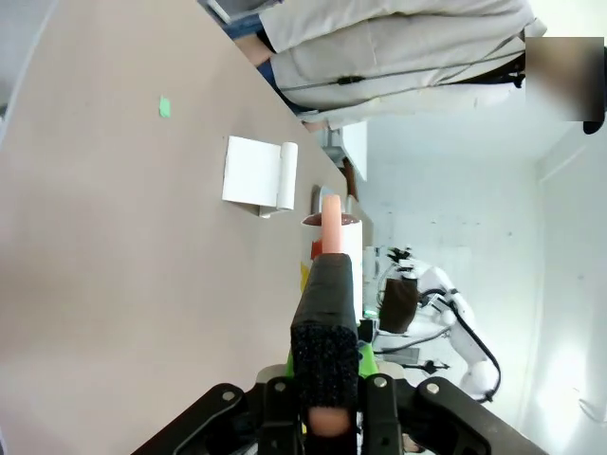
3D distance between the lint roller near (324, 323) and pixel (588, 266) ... 309.2 cm.
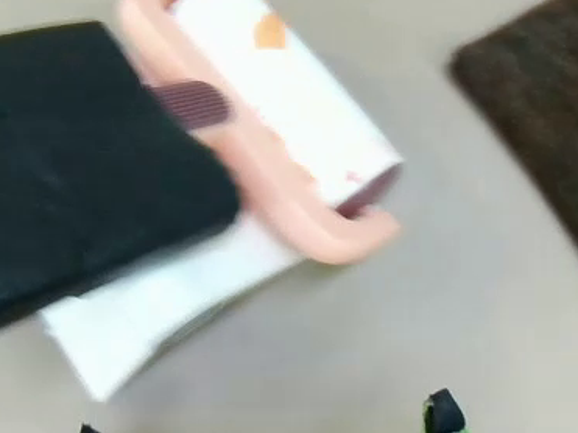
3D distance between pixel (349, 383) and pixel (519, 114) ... 14.3 cm.
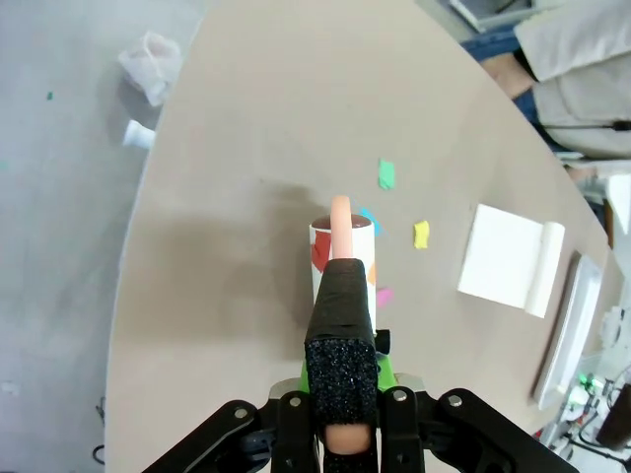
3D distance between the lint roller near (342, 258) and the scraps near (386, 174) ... 15.4 cm.
